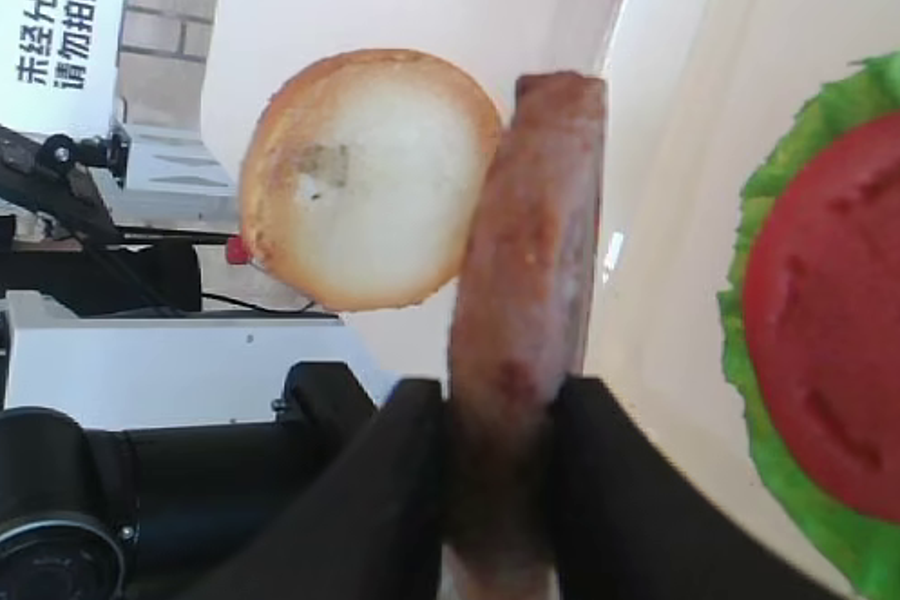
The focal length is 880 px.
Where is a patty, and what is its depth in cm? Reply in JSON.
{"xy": [531, 265], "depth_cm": 11.0}
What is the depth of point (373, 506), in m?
0.09
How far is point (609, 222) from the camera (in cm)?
27.7
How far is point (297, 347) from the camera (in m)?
1.07
